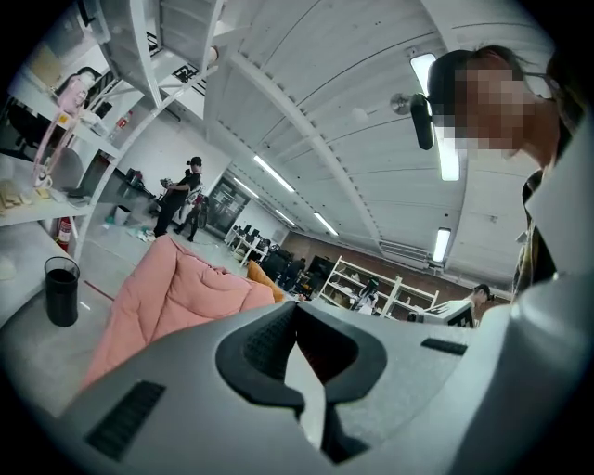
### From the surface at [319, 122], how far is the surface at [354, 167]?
About 0.94 m.

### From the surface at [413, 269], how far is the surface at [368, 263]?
About 1.37 m.

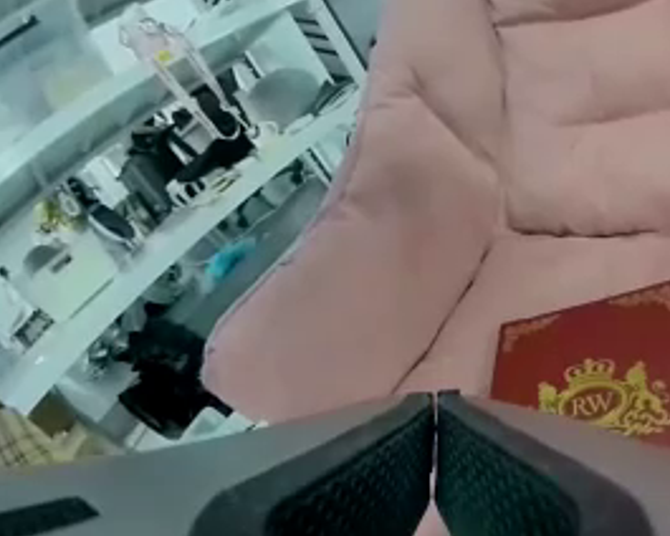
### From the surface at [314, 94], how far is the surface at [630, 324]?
About 1.38 m.

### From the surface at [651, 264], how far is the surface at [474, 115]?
About 0.29 m.

